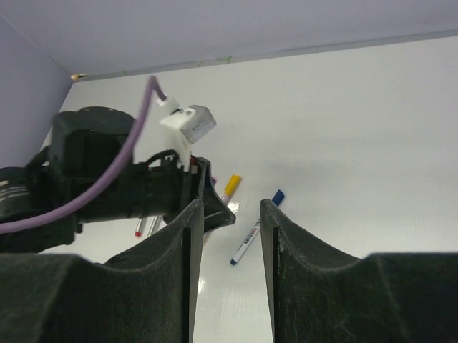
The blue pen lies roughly 12.4 inches from the fingertips.
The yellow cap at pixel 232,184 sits 13.6 inches from the gripper's fingertips.
